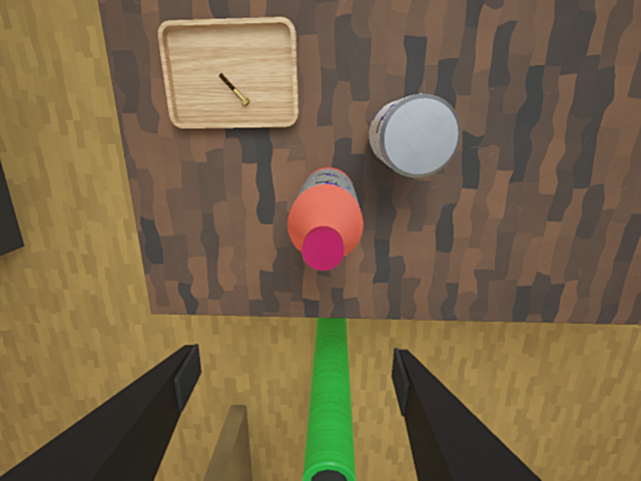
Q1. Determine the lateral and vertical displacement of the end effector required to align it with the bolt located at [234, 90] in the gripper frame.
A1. Shift 9.3 centimetres left and 12.3 centimetres up.

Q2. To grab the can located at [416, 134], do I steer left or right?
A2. That's right.

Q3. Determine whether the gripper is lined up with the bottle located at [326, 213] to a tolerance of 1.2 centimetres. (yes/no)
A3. no

